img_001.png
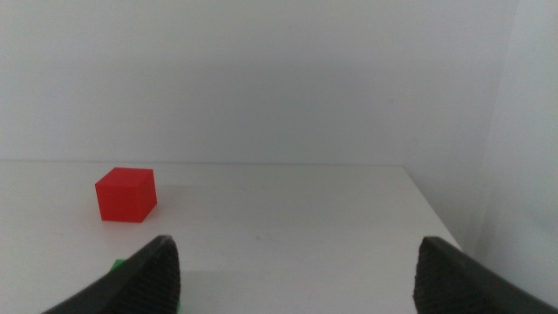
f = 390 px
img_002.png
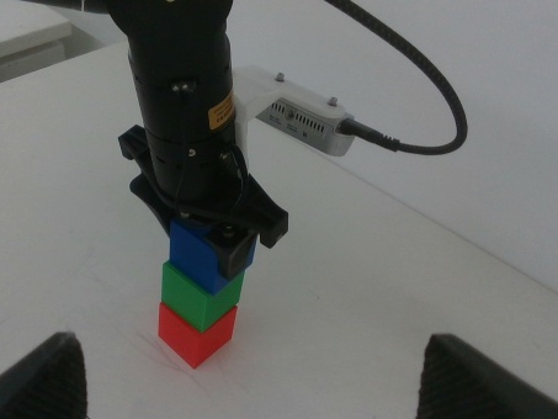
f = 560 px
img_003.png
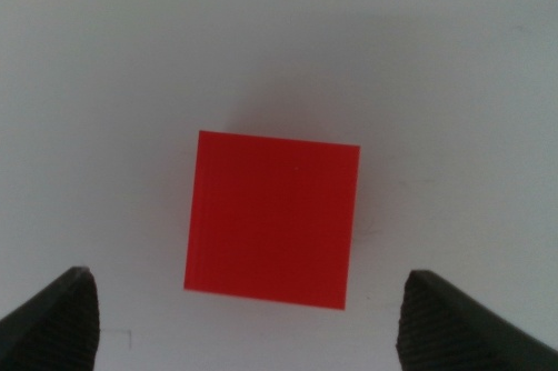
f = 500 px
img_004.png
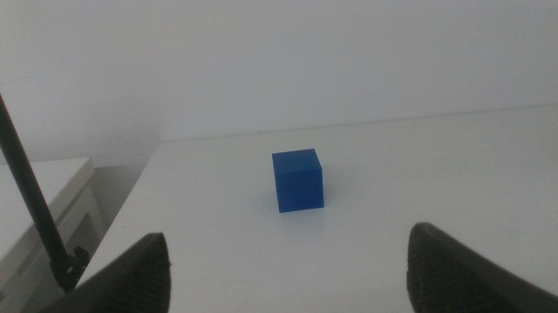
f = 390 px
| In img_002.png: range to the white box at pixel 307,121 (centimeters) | 37.4 |
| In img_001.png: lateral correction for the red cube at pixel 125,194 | left |
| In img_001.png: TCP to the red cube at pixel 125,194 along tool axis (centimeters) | 34.2 |
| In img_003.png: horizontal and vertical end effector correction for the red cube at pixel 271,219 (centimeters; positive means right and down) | [0.9, -0.3] |
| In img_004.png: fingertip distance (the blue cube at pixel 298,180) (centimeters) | 29.9 |
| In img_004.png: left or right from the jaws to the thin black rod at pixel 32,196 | left |
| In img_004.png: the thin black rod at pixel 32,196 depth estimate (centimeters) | 40.8 |
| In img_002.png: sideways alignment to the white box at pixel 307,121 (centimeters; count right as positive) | 4.6 |
